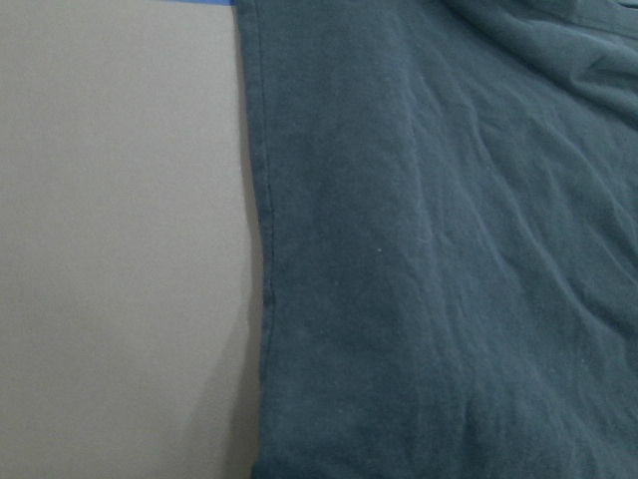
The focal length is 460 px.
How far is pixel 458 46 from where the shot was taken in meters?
0.27

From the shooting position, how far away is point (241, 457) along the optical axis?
0.509 ft

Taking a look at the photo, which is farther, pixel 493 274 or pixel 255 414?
pixel 493 274

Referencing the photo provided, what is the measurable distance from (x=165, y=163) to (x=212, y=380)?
0.280 feet

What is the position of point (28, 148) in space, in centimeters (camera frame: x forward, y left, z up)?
(16.7, 10.5, 3.4)

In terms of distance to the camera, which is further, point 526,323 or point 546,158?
point 546,158

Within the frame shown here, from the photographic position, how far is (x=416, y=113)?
233 mm

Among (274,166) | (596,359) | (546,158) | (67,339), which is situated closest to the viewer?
(67,339)

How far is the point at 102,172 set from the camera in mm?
173

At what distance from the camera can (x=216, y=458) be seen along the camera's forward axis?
0.15 metres

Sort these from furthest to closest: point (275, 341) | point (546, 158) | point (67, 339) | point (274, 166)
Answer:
point (546, 158) > point (274, 166) > point (275, 341) > point (67, 339)

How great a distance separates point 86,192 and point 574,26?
1.035 feet

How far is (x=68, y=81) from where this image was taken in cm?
18.1

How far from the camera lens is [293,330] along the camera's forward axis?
0.18 meters

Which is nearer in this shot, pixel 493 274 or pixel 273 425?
pixel 273 425

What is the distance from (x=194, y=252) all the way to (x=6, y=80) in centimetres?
9.6

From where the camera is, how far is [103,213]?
0.550ft

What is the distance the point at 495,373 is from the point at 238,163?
139 mm

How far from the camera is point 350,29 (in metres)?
0.23

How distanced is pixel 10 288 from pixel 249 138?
0.341 ft

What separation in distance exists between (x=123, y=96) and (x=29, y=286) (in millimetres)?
83

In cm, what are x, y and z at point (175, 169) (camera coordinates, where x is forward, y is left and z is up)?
(18.3, 5.7, 2.9)

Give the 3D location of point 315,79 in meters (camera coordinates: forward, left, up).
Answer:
(0.216, 0.002, 0.076)
